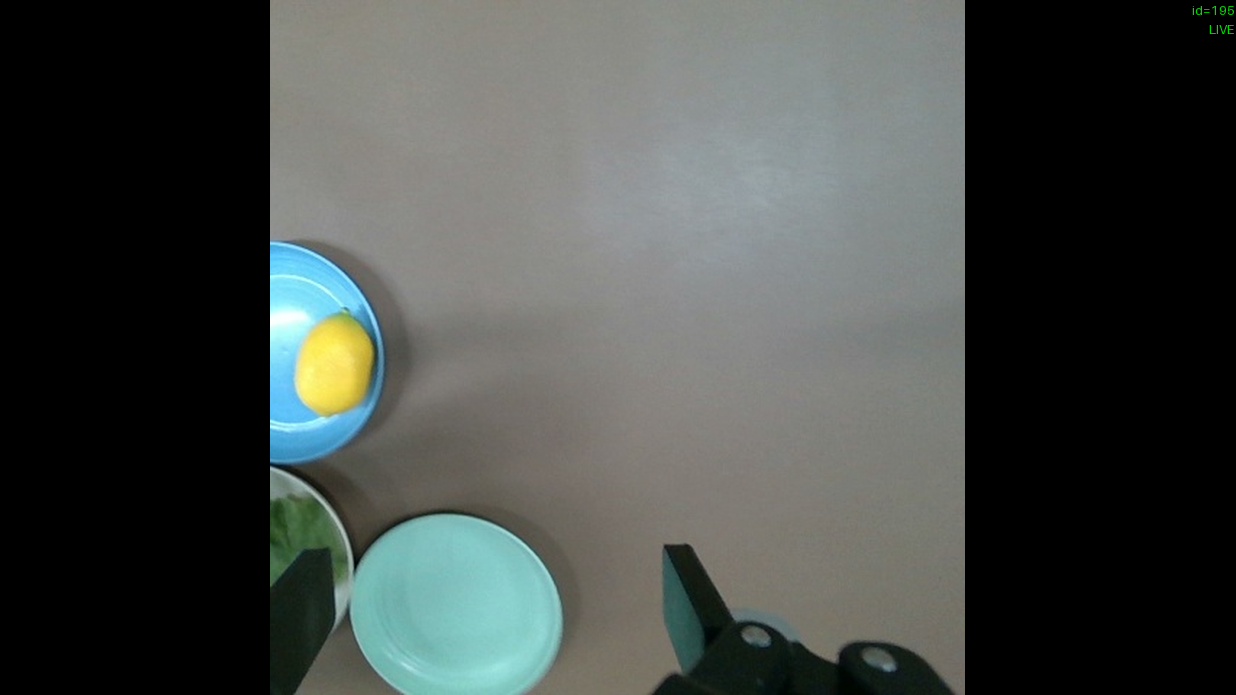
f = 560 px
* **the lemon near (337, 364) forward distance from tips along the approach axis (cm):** 29.3
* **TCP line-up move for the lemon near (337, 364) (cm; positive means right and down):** [-14.8, -1.5]
